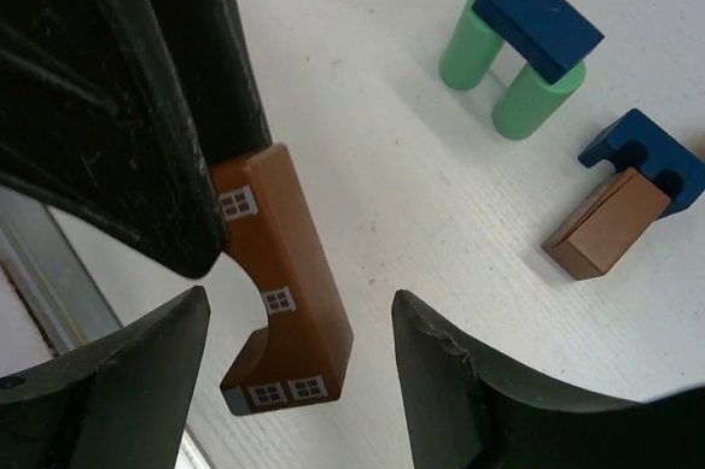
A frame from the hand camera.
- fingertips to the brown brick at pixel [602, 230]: 7.7 inches
